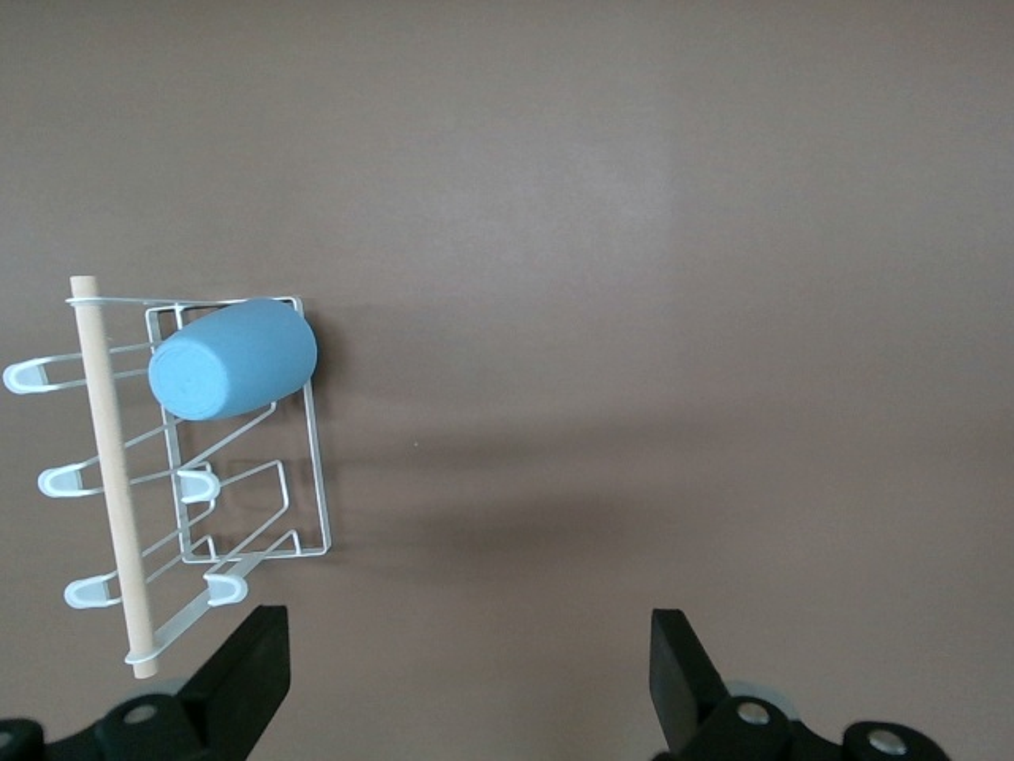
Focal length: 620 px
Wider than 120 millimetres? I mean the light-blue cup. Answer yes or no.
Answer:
no
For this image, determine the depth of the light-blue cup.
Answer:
The light-blue cup appears at a camera distance of 396 millimetres.
